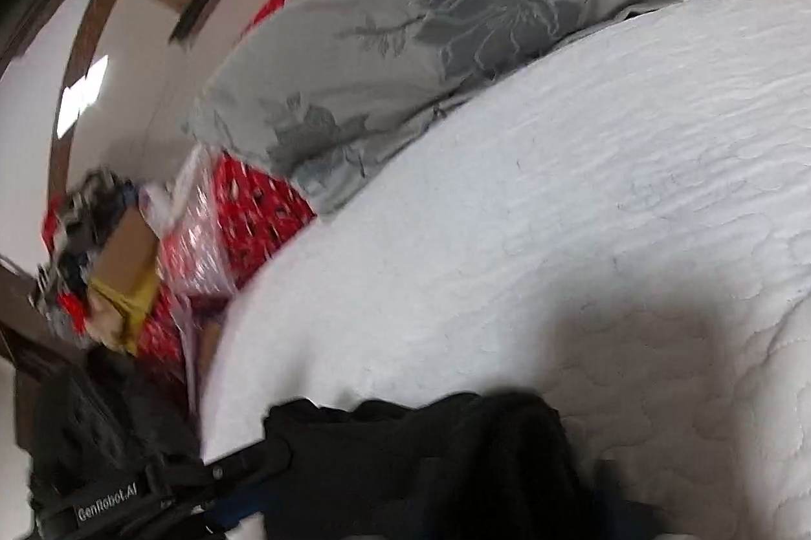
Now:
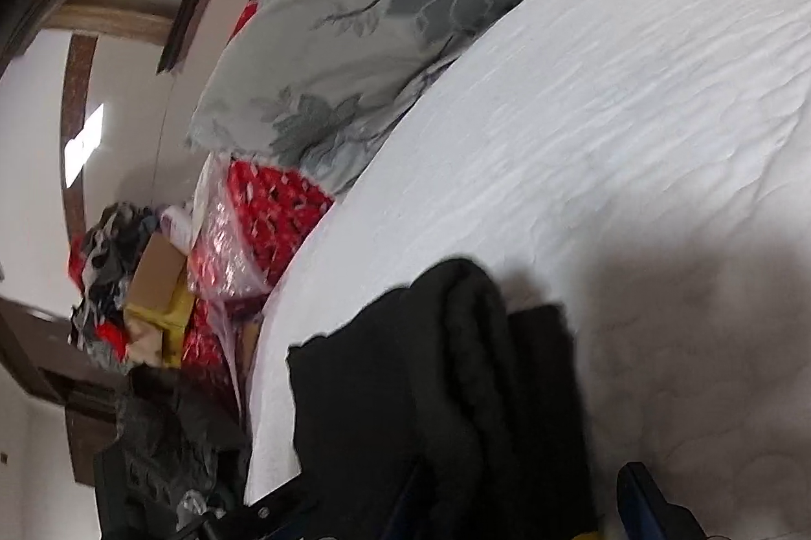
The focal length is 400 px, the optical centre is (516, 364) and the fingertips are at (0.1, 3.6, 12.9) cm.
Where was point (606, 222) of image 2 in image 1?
[625, 332]
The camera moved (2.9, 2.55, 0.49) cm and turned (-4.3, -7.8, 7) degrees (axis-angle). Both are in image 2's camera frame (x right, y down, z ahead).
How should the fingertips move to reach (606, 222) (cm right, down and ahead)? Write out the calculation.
Same point in image 1: (625, 332)
Lens distortion: small
With the camera's turn undone = (625, 332) rotated by (4.3, 7.8, -7) degrees = (681, 282)
Shift in x = 681 − 606 = 75 px
Pixels from centre = 681 − 516 = 165 px
Depth = (focal length × move right − pixels from centre × move ahead) ÷ shift = (400 × 2.9 − 165 × 0.49) ÷ 75 = (1160 − 80.85) ÷ 75 = 1079.15 ÷ 75 = 14.4 cm
Right of the camera ≈ 3.4 cm
Down from the camera ≈ -5.5 cm
From the fingertips = (right, down, depth) − fingertips = (3.4, -5.5, 14.4) − (0.1, 3.6, 12.9) = (3.3, -9.1, 1.5) cm
Between the fingers? no
